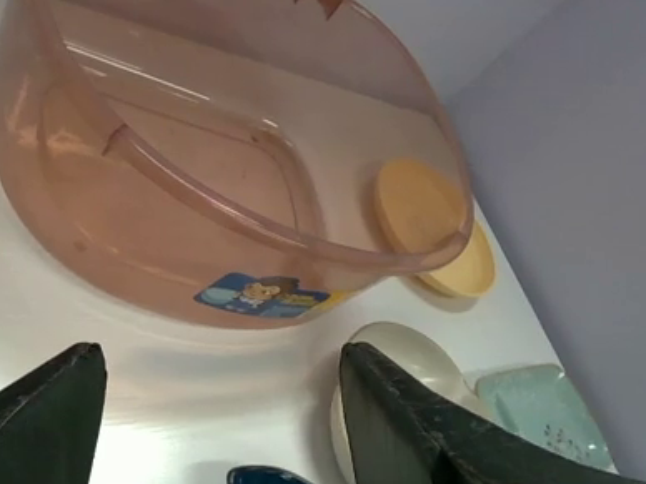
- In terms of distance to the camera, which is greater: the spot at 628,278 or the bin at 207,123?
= spot at 628,278
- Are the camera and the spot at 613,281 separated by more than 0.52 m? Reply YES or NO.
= YES.
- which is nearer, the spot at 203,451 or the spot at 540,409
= spot at 203,451
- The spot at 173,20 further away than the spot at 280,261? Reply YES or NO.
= YES.
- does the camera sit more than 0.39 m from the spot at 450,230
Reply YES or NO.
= YES.
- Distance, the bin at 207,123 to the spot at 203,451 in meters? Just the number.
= 0.344
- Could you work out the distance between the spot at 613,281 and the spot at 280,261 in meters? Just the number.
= 0.596
